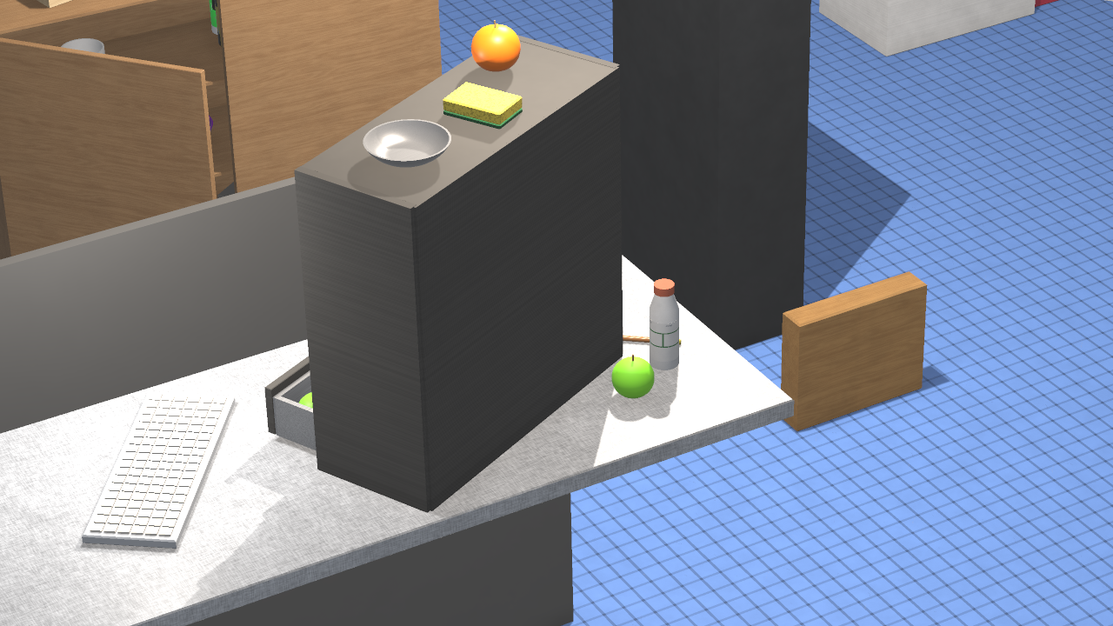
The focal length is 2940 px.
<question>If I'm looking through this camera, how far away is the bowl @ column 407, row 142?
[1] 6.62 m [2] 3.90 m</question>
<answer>[2] 3.90 m</answer>
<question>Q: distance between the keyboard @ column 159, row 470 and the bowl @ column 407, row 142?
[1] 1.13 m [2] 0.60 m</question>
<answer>[2] 0.60 m</answer>
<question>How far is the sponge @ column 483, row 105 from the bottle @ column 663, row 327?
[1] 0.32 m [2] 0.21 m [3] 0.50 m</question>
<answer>[3] 0.50 m</answer>
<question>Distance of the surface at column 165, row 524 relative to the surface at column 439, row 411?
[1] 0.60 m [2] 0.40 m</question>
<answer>[2] 0.40 m</answer>
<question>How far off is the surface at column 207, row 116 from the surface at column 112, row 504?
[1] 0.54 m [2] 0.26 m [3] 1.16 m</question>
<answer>[3] 1.16 m</answer>
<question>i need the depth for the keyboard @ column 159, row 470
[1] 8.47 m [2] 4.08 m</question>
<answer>[2] 4.08 m</answer>
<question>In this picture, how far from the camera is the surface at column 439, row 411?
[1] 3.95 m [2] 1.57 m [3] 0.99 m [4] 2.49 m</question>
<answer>[1] 3.95 m</answer>
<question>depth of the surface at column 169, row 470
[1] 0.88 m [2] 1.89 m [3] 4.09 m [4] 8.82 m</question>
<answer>[3] 4.09 m</answer>
